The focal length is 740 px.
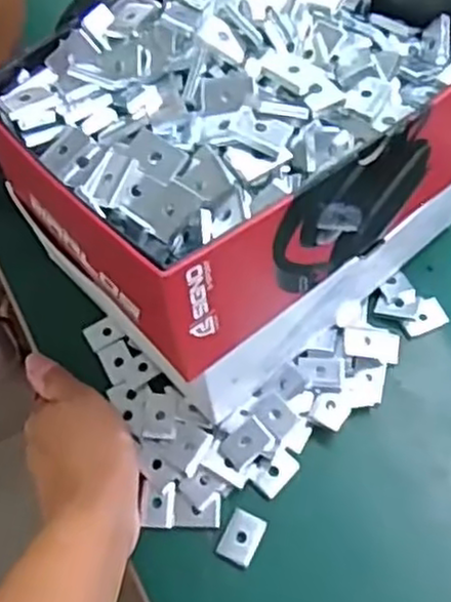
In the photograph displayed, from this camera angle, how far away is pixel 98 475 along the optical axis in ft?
1.408

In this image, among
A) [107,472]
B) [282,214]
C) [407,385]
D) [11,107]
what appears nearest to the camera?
[282,214]

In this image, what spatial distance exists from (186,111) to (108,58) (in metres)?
0.062

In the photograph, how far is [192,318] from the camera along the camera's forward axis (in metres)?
0.339

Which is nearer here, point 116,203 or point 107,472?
point 116,203

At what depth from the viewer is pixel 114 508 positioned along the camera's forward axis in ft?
1.381

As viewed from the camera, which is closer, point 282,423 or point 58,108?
point 58,108

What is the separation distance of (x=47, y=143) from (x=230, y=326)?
0.439 feet

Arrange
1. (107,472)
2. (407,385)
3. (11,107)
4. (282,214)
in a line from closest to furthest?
(282,214)
(11,107)
(107,472)
(407,385)

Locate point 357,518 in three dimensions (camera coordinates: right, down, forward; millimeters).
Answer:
(78, 128, 452)

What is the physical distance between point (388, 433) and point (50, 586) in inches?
8.76

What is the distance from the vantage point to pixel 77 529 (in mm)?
397

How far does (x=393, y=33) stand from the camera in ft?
1.384

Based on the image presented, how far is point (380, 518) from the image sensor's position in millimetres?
452

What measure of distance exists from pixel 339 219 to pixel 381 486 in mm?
179

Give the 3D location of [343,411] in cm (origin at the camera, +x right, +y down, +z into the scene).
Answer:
(7.3, 6.8, 46.9)

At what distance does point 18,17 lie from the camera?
0.576 m

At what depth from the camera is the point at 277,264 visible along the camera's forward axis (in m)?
0.351

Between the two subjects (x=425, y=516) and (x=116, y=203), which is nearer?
(x=116, y=203)

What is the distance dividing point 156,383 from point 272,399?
7.8cm

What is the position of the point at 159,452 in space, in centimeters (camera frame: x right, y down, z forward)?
(-4.1, 9.3, 46.2)

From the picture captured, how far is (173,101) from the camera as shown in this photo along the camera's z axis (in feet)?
1.242

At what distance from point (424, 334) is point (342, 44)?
0.655ft
